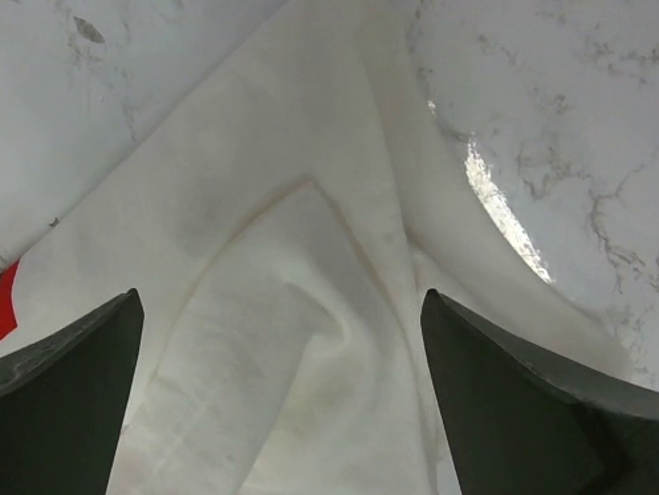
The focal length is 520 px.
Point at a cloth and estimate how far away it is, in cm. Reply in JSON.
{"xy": [284, 220], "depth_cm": 19.1}
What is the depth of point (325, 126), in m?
0.189
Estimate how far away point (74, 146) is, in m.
0.209
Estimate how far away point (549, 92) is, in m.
0.174
